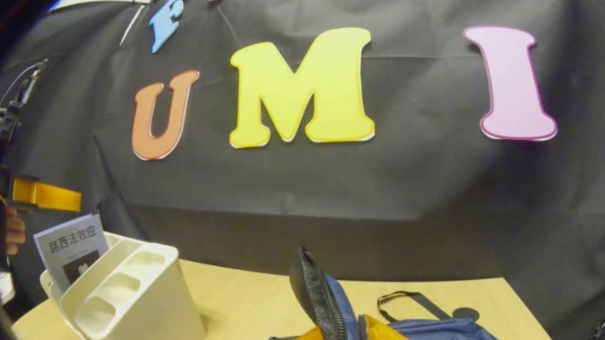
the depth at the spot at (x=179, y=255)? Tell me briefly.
The depth of the spot at (x=179, y=255) is 72.3 cm.

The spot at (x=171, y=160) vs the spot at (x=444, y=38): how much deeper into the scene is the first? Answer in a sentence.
Along the viewing axis, the spot at (x=171, y=160) lies beyond the spot at (x=444, y=38) by 26.1 cm.

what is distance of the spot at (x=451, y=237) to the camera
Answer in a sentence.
The image puts the spot at (x=451, y=237) at a depth of 46.9 cm.

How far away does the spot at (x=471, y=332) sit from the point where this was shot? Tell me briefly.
The depth of the spot at (x=471, y=332) is 23.4 cm.

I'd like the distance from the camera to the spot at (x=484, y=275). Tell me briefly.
The spot at (x=484, y=275) sits 46.7 cm from the camera.

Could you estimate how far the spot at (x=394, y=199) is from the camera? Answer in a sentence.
The distance between the lens and the spot at (x=394, y=199) is 49.5 cm.

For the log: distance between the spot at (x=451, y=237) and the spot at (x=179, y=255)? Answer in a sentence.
Between the spot at (x=451, y=237) and the spot at (x=179, y=255), the distance is 77.7 cm.

